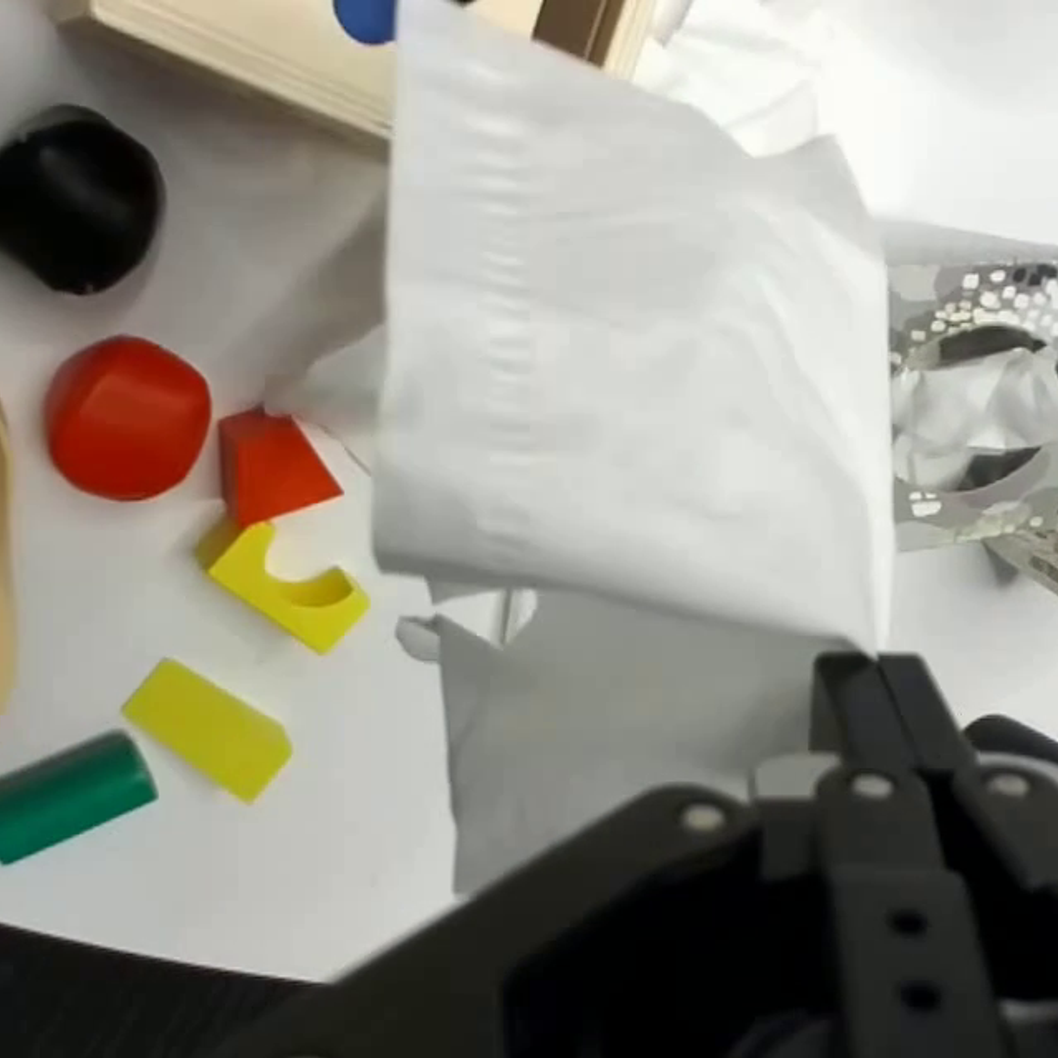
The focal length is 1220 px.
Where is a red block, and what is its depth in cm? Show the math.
Position in the image: (278, 477)
Edges: (254, 410), (288, 512)
Size in the image = √((288 − 254)² + (512 − 410)²) = 108 px
Physical size ≈ 4.2 cm
Distance from the camera = focal length × physical size ÷ size in the image = 1220 × 4.2 ÷ 108 = 47.4 cm
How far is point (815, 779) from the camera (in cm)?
14.3
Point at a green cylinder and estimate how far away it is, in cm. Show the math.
Position in the image: (50, 800)
Edges: (46, 759), (78, 834)
Size in the image = √((78 − 46)² + (834 − 759)²) = 82 px
Physical size ≈ 3.2 cm
Distance from the camera = focal length × physical size ÷ size in the image = 1220 × 3.2 ÷ 82 = 47.6 cm
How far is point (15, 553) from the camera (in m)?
0.450
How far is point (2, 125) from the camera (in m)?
0.404
